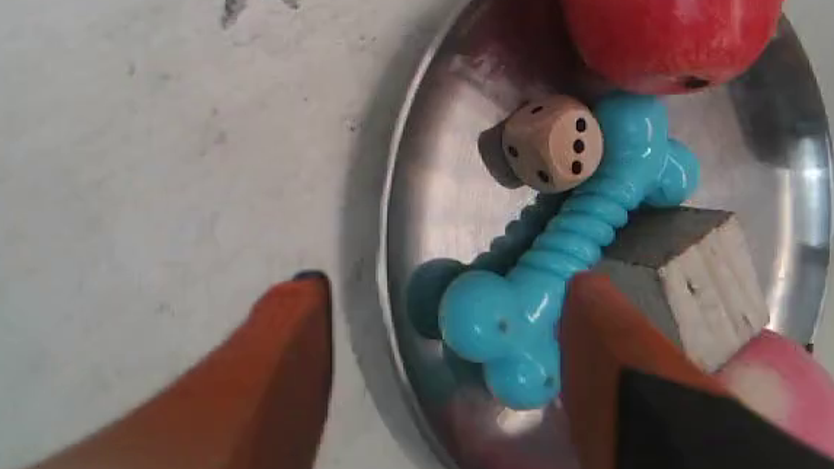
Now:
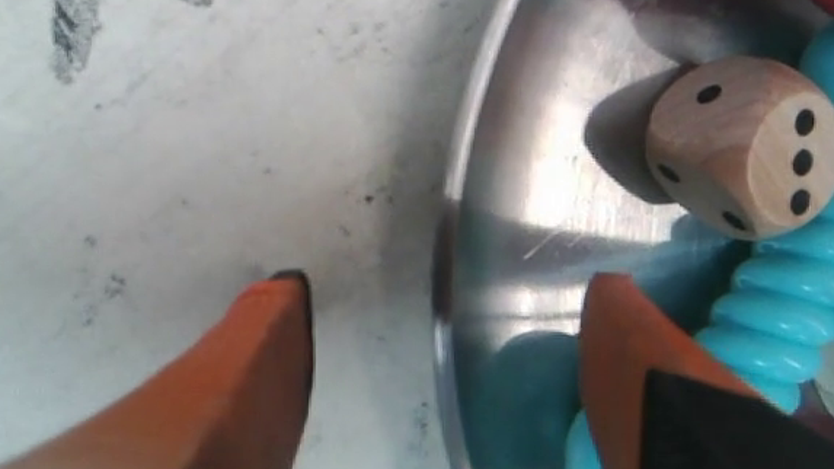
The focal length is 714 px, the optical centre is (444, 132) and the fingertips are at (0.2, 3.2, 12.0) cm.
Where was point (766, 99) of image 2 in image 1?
[562, 108]
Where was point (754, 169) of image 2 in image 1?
[553, 142]
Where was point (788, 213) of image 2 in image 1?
[570, 172]
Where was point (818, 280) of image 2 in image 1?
[591, 226]
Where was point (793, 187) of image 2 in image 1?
[573, 158]
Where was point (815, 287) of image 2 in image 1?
[589, 230]
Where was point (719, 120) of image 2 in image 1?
[539, 119]
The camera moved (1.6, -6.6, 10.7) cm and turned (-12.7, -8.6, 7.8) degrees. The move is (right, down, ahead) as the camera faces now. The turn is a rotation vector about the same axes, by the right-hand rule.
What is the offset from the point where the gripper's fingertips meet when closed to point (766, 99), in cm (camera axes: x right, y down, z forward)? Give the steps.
In image 1: (562, 108)
Lens distortion: small
Without the rotation = (562, 108) rotated by (12.7, 8.6, -7.8) degrees = (666, -83)
Shift in y = -83 - 99 = -182 px
Pixels from centre = -83 - 132 = -215 px
Depth = (focal length * move down - pixels from centre * move ahead) / shift = (714 * (-6.6) - (-215) * 10.7) / (-182) = (-4712.4 - (-2300.5)) / (-182) = -2411.9 / (-182) = 13.3 cm
Right of the camera = (x - centre x) * depth / focal length = (766 - 444) * 13.3 / 714 = 6.0 cm
Down from the camera = (y - centre y) * depth / focal length = (99 - 132) * 13.3 / 714 = -0.6 cm
Offset = (right, down, depth) - fingertips = (6.0, -0.6, 13.3) - (0.2, 3.2, 12.0) = (5.8, -3.8, 1.3) cm
Would the fingertips close on that exact spot? no
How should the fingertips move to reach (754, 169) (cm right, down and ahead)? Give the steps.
In image 1: (553, 142)
Lens distortion: small
Without the rotation = (553, 142) rotated by (12.7, 8.6, -7.8) degrees = (660, -44)
Shift in y = -44 - 169 = -213 px
Pixels from centre = -44 - 132 = -176 px
Depth = (focal length * move down - pixels from centre * move ahead) / shift = (714 * (-6.6) - (-176) * 10.7) / (-213) = (-4712.4 - (-1883.2)) / (-213) = -2829.2 / (-213) = 13.3 cm
Right of the camera = (x - centre x) * depth / focal length = (754 - 444) * 13.3 / 714 = 5.8 cm
Down from the camera = (y - centre y) * depth / focal length = (169 - 132) * 13.3 / 714 = 0.7 cm
Offset = (right, down, depth) - fingertips = (5.8, 0.7, 13.3) - (0.2, 3.2, 12.0) = (5.6, -2.5, 1.3) cm
Would the fingertips close on that exact spot? no
